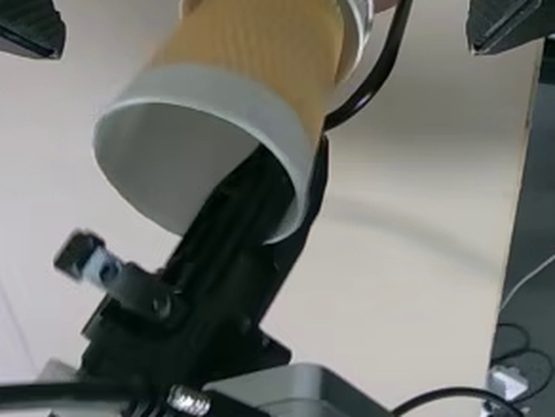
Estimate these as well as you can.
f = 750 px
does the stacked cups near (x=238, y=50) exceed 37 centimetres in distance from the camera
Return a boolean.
false
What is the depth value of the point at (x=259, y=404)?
The depth is 18.1 centimetres.
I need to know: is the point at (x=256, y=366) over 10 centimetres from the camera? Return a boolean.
true
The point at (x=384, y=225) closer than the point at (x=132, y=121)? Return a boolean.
false
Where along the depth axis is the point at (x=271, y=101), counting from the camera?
Around 21.5 centimetres.
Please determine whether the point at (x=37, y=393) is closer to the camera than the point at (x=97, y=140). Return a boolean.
true
